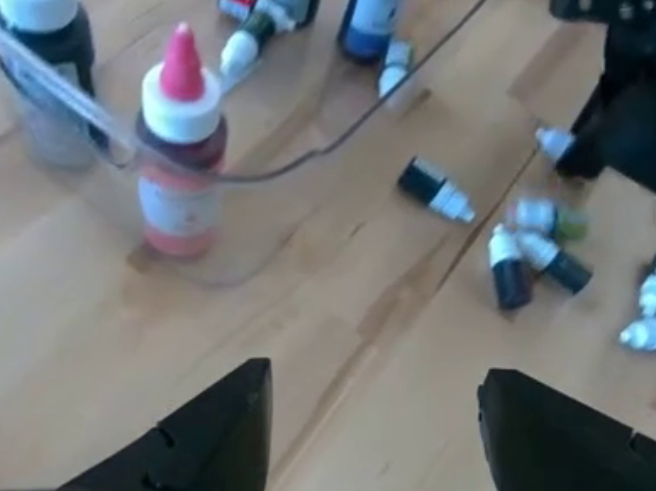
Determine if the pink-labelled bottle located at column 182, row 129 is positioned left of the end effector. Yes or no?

Yes

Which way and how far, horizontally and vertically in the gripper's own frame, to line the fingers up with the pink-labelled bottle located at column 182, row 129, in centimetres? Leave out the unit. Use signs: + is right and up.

[-6.4, 4.2]

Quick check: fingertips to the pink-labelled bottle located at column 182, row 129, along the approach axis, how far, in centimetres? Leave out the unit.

10.6

